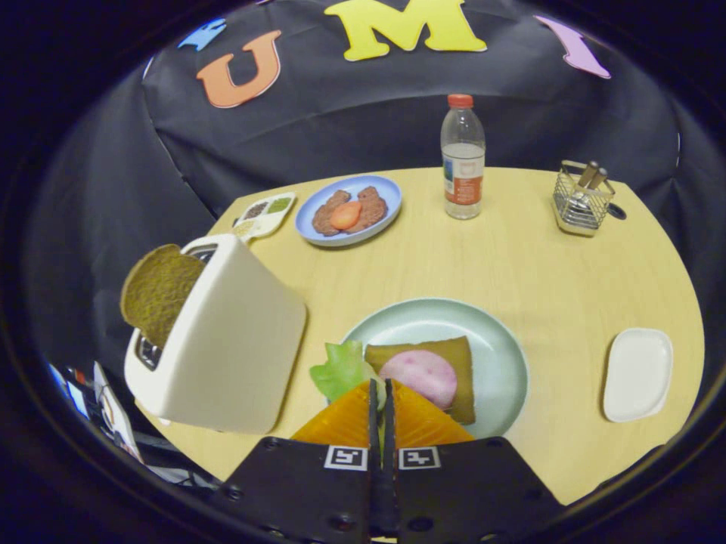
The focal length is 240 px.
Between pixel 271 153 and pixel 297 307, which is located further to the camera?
pixel 271 153

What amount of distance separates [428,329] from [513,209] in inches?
11.54

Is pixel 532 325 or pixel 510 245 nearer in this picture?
pixel 532 325

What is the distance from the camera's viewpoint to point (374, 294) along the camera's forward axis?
31.7 cm

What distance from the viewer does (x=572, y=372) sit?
0.166 meters

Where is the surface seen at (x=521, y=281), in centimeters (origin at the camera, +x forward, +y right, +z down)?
(26.3, 20.1, 1.3)

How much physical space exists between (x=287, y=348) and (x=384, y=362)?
11.6cm

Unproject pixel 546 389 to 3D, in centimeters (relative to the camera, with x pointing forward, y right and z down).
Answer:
(16.9, 18.8, 14.2)

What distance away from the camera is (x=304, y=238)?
1.459 ft

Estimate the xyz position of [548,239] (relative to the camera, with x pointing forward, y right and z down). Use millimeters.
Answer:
(292, 284, -61)

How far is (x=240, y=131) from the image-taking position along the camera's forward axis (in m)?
0.568

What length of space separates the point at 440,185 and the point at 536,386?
435mm

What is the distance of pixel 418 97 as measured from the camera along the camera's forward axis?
43.7 centimetres

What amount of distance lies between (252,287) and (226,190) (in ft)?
2.593

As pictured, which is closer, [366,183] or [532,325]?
[532,325]

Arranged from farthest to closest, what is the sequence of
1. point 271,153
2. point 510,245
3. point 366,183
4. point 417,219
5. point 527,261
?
point 271,153 > point 366,183 > point 417,219 > point 510,245 > point 527,261

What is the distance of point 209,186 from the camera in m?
0.763

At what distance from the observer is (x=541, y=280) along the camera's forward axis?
25.3cm

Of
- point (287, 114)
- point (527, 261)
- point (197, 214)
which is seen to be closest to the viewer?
point (527, 261)

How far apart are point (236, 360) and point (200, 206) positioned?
0.952 metres

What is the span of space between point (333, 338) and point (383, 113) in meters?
0.607

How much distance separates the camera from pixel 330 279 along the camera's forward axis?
35.8 cm

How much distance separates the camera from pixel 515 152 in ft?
1.612
